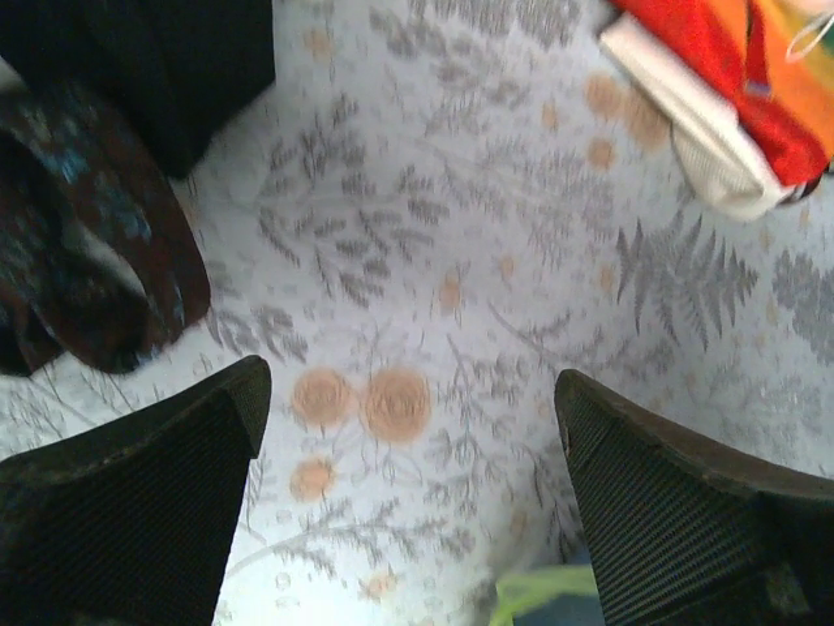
<question>Does the bag near (117,320) sit on the left-hand side of the gripper in this picture?</question>
<answer>Yep.</answer>
<question>gripper pushed 2 centimetres where it points... still short of the bag near (117,320)?</question>
<answer>Yep.</answer>
